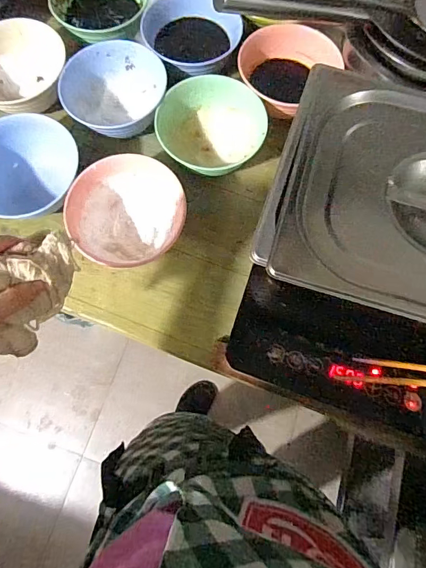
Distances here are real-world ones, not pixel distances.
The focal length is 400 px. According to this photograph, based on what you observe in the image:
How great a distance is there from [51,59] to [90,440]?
3.488ft

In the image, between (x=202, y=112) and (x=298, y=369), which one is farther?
(x=202, y=112)

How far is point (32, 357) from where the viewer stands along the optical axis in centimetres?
127.5

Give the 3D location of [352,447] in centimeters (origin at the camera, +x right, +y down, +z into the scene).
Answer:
(35.9, 40.9, 112.7)

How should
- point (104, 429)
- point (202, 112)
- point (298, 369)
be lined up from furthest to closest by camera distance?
point (104, 429), point (202, 112), point (298, 369)

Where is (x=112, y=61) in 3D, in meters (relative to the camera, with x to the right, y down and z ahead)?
(-0.163, -0.361, 0.599)

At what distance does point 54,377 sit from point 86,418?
6.35 inches

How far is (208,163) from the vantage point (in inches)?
23.42

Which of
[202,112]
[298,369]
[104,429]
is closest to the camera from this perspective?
[298,369]

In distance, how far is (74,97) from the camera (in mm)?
584

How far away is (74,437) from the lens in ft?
4.146

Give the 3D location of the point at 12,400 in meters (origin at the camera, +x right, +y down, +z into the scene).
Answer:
(-0.607, 0.333, 1.246)

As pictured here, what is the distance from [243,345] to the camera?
1.717 feet

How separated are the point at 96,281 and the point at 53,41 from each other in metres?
0.379

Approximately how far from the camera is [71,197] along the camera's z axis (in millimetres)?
535

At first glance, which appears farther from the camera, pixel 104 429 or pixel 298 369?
pixel 104 429

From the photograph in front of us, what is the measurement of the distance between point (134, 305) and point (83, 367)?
801 mm

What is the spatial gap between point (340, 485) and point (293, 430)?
0.660 feet

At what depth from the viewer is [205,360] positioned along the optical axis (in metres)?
0.581

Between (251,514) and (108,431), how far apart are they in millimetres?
1025

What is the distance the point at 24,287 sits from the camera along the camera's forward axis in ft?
1.145

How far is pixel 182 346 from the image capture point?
0.584 m
